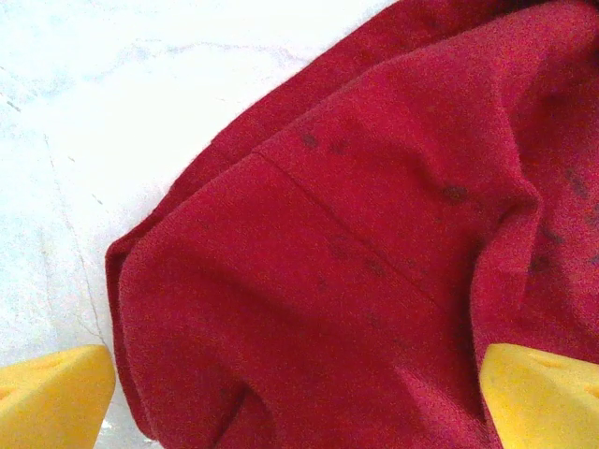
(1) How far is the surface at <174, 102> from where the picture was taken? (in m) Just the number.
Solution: 0.126
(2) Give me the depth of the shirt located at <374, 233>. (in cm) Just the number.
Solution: 11.6
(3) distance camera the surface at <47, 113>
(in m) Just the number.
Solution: 0.120
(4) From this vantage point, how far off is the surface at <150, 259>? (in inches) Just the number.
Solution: 4.1
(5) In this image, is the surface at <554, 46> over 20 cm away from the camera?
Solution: no
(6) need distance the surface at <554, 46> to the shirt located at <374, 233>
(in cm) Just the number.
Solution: 8.2
